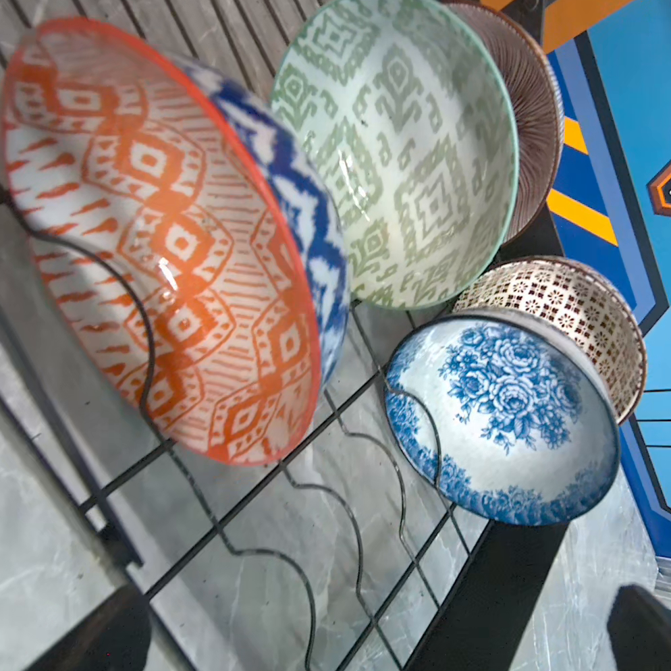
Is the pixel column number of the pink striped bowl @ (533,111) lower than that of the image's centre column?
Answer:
No.
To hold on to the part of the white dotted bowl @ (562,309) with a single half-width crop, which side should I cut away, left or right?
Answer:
Left.
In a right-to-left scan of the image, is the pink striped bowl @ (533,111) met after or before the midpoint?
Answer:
Before.
